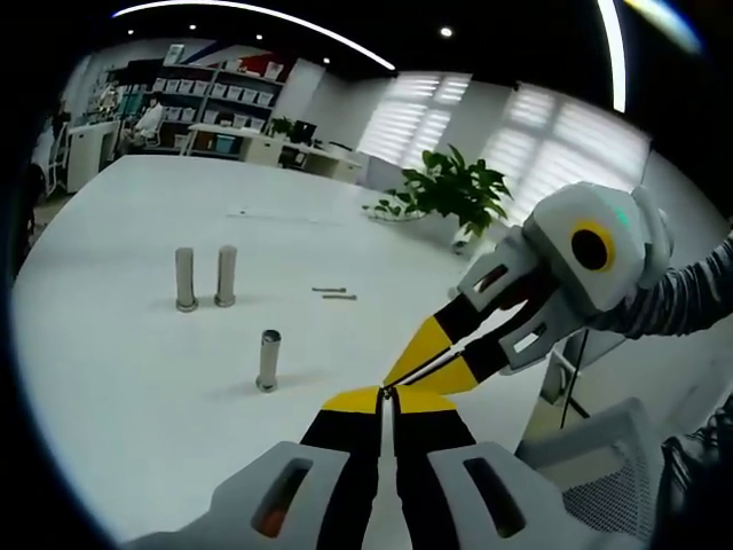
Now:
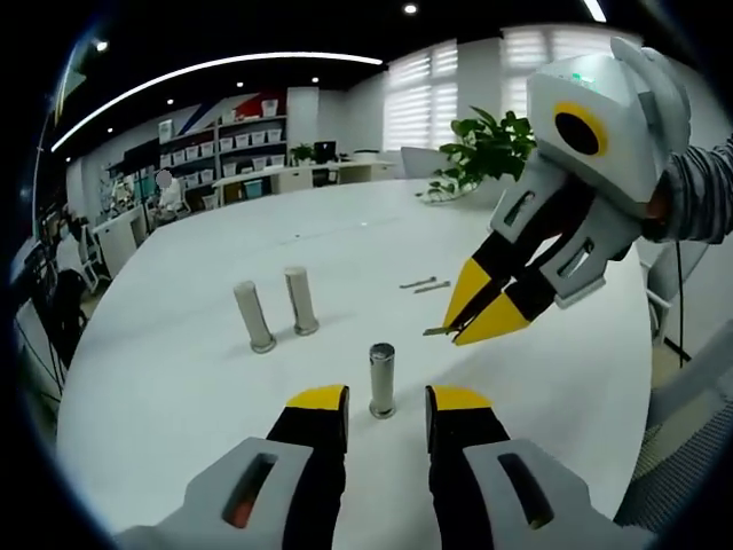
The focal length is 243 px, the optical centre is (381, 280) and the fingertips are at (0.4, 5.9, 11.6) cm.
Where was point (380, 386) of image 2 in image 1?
[266, 364]
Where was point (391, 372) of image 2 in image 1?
[275, 355]
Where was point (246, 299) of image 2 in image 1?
[184, 262]
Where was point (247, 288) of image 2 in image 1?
[187, 253]
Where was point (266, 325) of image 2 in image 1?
[192, 289]
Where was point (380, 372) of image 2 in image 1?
[267, 353]
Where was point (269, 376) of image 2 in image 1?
[183, 336]
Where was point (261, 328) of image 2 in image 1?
[188, 290]
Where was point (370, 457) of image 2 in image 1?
[252, 423]
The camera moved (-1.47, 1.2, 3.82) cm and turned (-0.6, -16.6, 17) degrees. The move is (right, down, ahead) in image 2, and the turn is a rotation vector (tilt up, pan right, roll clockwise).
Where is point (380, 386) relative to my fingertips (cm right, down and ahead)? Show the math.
Match in image 1: (266, 364)
Lens distortion: too large to triangulate
Depth by eye ≈ 13.5 cm
Right of the camera ≈ 0.0 cm
Down from the camera ≈ 6.3 cm
From the fingertips = (right, down, depth) - fingertips = (0.0, 6.3, 13.5) - (0.4, 5.9, 11.6) = (-0.4, 0.4, 1.9) cm
If I closed now, would that point be between the fingertips? no
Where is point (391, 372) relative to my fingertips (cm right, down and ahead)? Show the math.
Match in image 1: (275, 355)
Lens distortion: too large to triangulate
Depth by eye ≈ 13.2 cm
Right of the camera ≈ 0.6 cm
Down from the camera ≈ 5.3 cm
From the fingertips = (right, down, depth) - fingertips = (0.6, 5.3, 13.2) - (0.4, 5.9, 11.6) = (0.2, -0.6, 1.6) cm
If I closed now, would that point be between the fingertips? no
